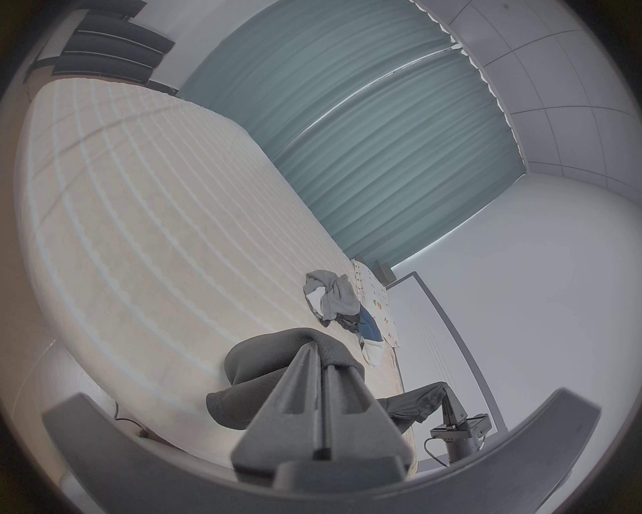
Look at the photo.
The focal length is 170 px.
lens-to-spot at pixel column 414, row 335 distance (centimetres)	104
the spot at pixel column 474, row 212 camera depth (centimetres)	151
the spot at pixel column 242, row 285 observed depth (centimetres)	40
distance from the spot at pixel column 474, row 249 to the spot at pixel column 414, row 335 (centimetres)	94
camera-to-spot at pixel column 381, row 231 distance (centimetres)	174
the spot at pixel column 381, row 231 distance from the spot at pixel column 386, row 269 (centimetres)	43
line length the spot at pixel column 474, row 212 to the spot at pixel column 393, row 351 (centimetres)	176
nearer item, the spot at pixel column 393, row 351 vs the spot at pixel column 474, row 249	spot at pixel column 393, row 351
